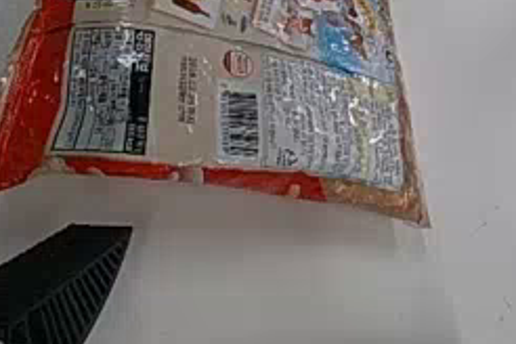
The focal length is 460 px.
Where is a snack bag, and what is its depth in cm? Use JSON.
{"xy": [219, 80], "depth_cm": 20.7}
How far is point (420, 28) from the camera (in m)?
0.404
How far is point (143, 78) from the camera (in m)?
0.193
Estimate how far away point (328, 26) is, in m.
0.263
